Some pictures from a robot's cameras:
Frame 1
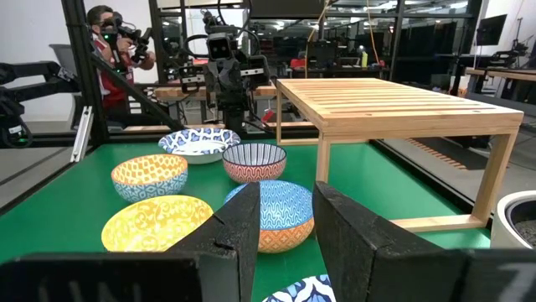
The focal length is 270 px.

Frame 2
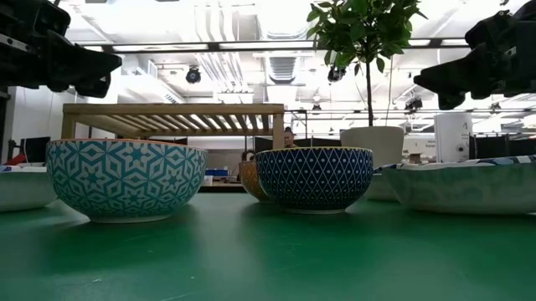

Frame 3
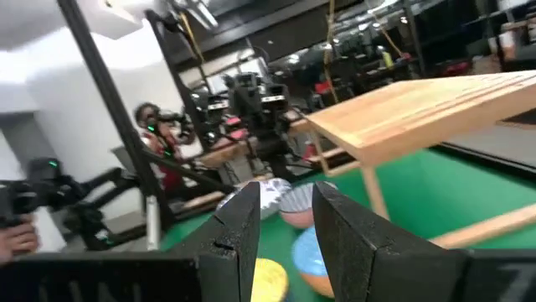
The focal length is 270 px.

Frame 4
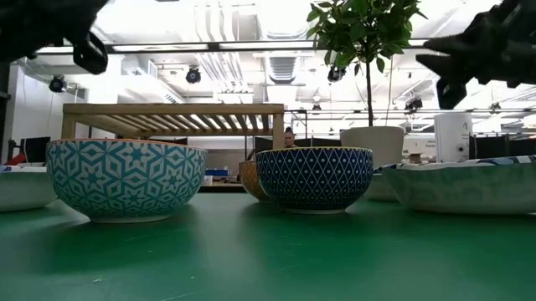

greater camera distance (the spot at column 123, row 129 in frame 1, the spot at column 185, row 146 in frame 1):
The spot at column 123, row 129 in frame 1.
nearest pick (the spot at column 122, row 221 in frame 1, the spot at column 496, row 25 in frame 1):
The spot at column 122, row 221 in frame 1.
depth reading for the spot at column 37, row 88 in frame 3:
302.8 cm.
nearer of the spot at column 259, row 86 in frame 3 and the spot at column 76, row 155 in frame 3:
The spot at column 259, row 86 in frame 3.
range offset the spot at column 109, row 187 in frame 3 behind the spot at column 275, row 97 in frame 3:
36.3 cm.
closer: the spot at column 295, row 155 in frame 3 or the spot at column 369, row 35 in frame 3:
The spot at column 295, row 155 in frame 3.
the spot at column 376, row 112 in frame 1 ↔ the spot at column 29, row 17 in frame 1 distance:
420.6 cm.
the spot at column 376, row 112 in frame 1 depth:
32.2 cm.
